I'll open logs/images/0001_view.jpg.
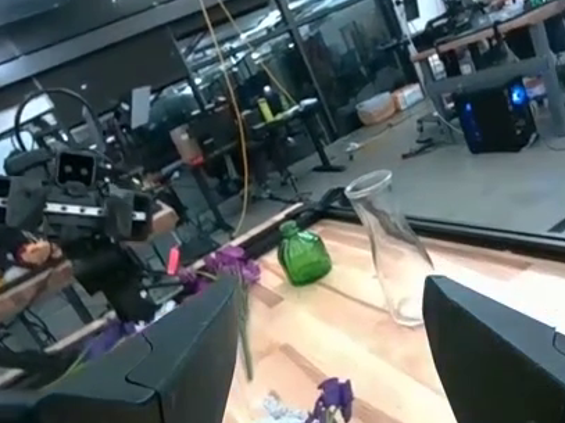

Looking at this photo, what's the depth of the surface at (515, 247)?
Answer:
0.45 m
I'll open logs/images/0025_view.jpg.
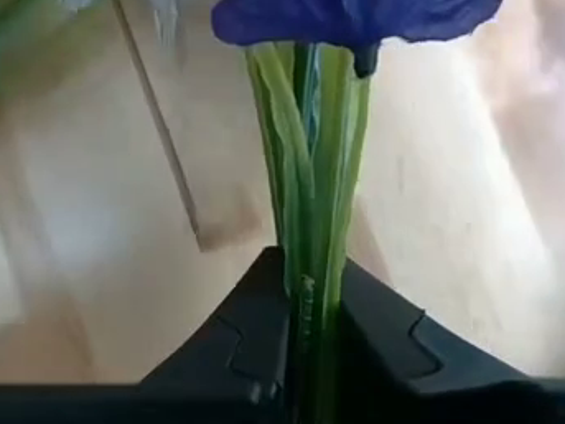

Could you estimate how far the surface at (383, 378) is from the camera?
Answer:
0.06 m
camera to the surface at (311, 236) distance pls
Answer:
0.09 m
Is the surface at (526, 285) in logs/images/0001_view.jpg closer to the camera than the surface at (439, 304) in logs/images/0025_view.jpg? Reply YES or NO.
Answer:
NO
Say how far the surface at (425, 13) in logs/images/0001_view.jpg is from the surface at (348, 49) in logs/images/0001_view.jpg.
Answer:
1.47 m
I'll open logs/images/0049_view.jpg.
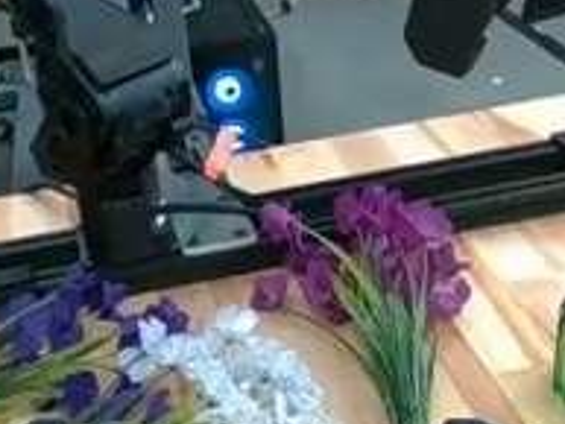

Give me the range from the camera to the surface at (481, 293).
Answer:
0.59 m
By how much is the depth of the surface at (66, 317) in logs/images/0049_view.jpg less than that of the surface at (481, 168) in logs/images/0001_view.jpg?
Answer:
2.59 m
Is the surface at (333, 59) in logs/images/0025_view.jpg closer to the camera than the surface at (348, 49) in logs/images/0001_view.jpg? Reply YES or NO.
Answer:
YES
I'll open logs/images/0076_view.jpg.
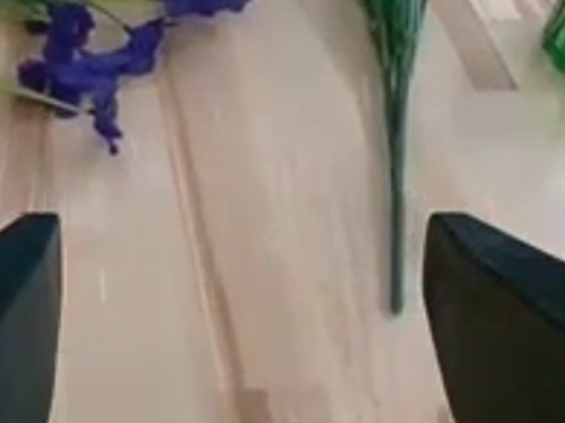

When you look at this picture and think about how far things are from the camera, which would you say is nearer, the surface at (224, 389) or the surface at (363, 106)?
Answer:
the surface at (224, 389)
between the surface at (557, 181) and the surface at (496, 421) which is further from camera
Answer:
the surface at (557, 181)
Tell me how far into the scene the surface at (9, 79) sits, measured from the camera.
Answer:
0.40 m
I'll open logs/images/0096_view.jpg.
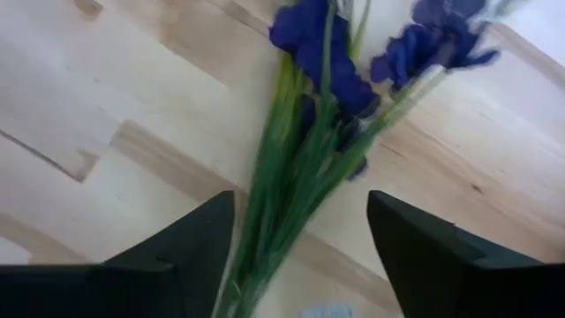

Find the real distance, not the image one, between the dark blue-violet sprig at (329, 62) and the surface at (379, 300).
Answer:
0.14 m
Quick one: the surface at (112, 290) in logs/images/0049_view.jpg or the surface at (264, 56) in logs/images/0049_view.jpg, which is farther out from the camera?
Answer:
the surface at (264, 56) in logs/images/0049_view.jpg
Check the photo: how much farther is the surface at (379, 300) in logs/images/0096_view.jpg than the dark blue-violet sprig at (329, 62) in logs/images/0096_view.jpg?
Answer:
0.04 m
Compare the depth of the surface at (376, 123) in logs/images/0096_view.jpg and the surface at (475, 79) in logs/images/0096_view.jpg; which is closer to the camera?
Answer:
the surface at (376, 123) in logs/images/0096_view.jpg
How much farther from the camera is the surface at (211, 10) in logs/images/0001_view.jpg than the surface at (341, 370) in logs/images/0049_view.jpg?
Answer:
4.41 m
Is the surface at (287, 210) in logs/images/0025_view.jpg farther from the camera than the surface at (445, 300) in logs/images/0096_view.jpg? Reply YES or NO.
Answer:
YES
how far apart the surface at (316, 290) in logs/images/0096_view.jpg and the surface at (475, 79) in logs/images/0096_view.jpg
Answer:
0.16 m
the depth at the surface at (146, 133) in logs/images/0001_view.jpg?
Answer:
4.85 m
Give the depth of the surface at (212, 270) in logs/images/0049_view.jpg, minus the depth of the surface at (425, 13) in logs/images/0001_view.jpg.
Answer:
-3.45 m
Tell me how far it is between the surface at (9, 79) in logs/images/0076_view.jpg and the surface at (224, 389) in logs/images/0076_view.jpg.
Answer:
0.17 m
